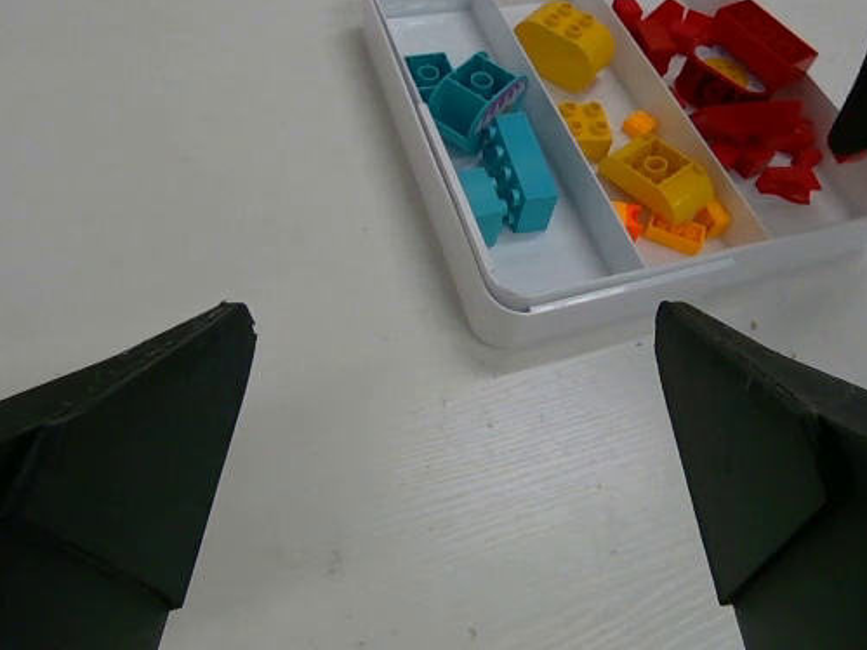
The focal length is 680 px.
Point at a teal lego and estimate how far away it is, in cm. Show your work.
Location: (515, 162)
Edges: (497, 115), (541, 230)
Size in the image = sqrt((541 - 497)^2 + (230 - 115)^2) = 123 px
Physical size ≈ 7.1 cm
Distance = focal length * physical size / size in the image = 680 * 7.1 / 123 = 39.3 cm
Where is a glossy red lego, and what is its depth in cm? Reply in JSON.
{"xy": [746, 28], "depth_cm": 44.5}
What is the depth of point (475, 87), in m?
0.392
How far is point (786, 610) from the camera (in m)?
0.089
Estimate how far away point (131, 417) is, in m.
0.100
